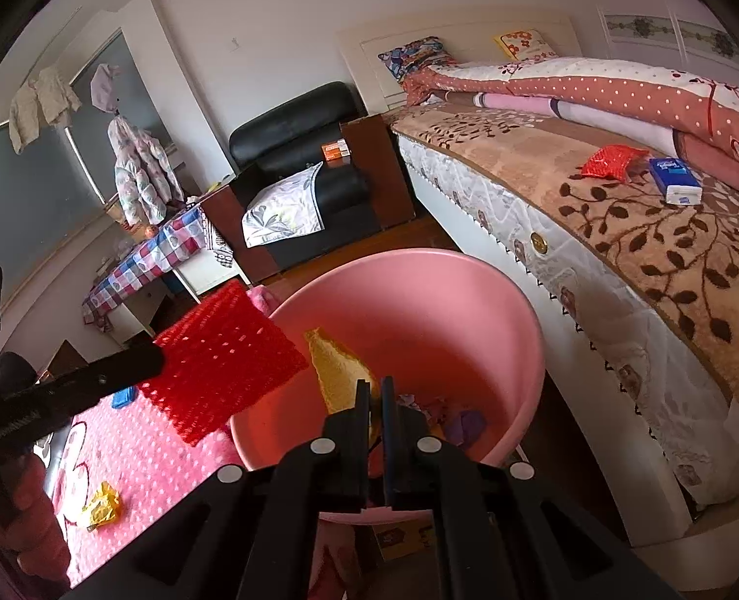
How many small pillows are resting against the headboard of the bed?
There are two small pillows.
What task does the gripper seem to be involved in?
It seems to be putting scraps or rubbish into a pink tub.
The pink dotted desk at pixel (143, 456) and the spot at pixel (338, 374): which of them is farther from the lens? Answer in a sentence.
The pink dotted desk sits farther back.
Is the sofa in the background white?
No, it's black.
